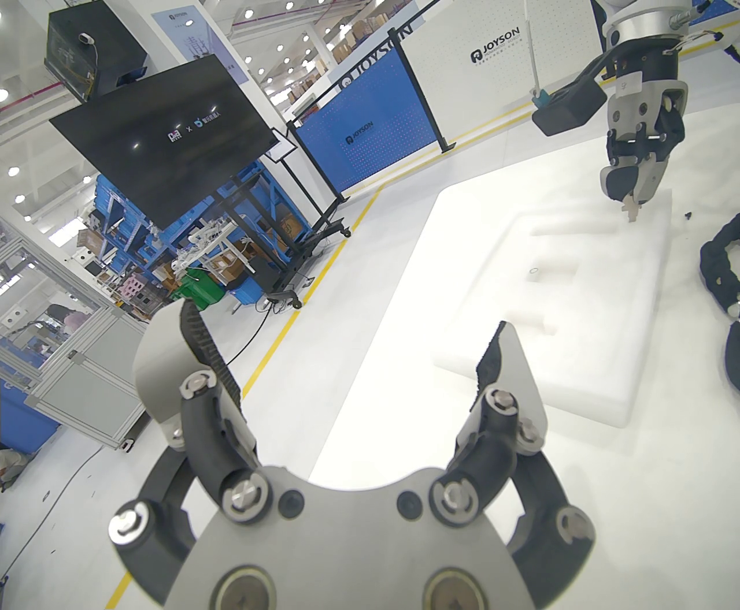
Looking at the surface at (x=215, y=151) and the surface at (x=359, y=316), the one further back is the surface at (x=215, y=151).
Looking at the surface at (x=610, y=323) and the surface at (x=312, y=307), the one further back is the surface at (x=312, y=307).
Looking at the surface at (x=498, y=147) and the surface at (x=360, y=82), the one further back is the surface at (x=360, y=82).
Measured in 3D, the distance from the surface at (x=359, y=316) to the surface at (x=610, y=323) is 1.50 m.
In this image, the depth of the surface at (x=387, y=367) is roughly 0.42 m.
